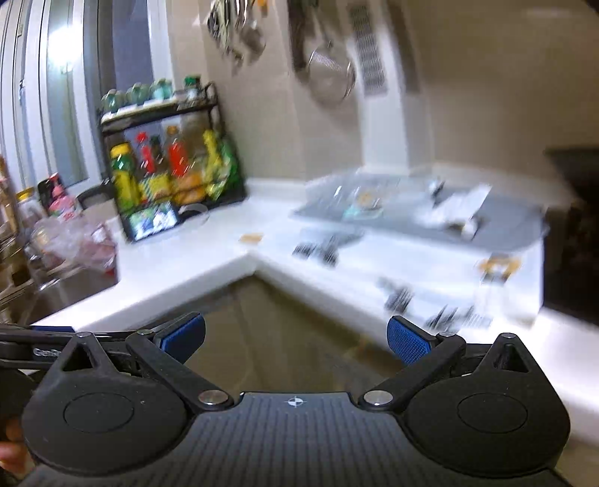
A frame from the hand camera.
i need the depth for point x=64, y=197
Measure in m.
0.625 m.
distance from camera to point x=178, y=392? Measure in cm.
5.7 cm.
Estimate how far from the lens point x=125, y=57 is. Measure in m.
0.730 m.
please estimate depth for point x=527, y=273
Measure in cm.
23.9 cm.
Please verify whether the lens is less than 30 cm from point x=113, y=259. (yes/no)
No.
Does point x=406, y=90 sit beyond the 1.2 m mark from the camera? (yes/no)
No.
